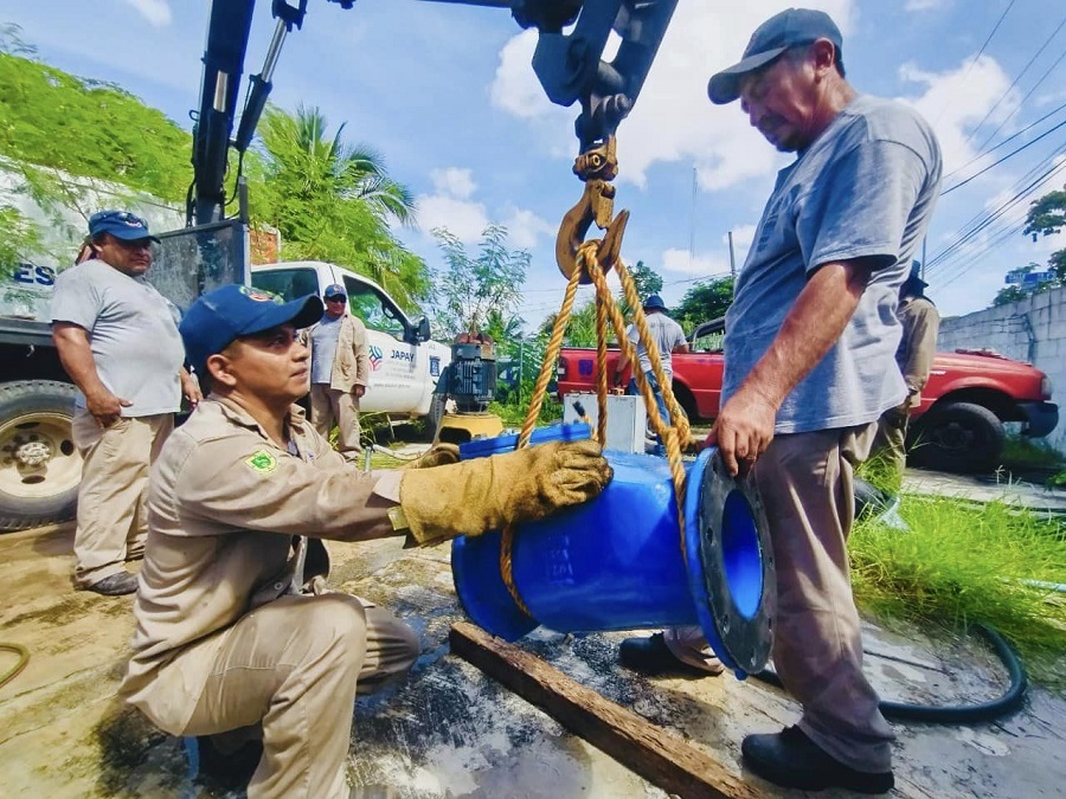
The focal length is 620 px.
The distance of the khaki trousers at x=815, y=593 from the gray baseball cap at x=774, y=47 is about 1.1 m.
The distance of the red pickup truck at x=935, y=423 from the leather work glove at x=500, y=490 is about 4.8 m.
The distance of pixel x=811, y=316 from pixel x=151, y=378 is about 2.4 m.
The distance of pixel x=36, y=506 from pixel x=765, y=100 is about 3.4 m.
